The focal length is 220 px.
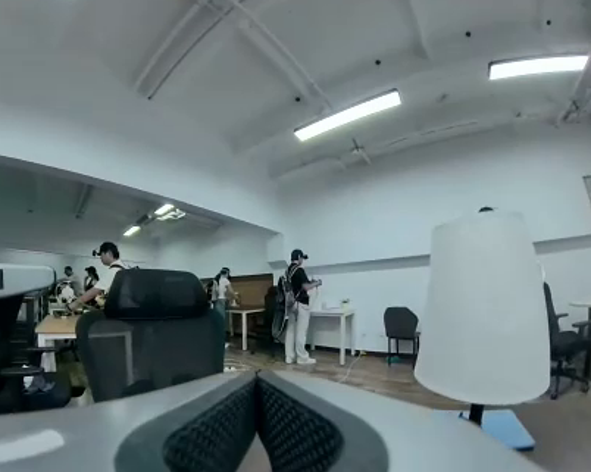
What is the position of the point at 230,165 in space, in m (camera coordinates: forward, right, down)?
(3.340, -1.002, -1.130)

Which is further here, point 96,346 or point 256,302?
point 256,302

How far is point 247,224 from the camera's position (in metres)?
3.635

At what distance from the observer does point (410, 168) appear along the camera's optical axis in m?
3.374

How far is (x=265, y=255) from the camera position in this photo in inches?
183.89

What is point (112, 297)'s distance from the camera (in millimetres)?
513

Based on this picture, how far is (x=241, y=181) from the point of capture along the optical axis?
3535 mm

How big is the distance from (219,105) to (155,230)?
4955 millimetres

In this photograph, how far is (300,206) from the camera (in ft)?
14.129

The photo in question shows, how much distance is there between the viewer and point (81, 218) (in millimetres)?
4535

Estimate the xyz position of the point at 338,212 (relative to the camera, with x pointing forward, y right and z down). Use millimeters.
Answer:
(3917, 759, -413)

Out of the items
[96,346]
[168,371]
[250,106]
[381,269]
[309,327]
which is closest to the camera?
[96,346]

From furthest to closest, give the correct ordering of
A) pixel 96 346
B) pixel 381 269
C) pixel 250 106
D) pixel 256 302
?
pixel 256 302 → pixel 381 269 → pixel 250 106 → pixel 96 346

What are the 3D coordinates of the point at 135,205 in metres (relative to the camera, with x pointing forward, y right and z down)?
(4.911, -4.128, -0.907)

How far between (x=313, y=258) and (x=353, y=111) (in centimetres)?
250.4

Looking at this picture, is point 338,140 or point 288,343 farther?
point 338,140

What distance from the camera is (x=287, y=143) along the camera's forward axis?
3.638 metres

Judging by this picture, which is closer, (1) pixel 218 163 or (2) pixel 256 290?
(1) pixel 218 163

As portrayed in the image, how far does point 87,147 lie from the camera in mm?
1579

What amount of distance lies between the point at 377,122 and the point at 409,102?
0.558 meters

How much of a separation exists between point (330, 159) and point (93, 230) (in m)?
6.467

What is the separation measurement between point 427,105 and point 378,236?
205.7cm

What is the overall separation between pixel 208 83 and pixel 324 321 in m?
4.092
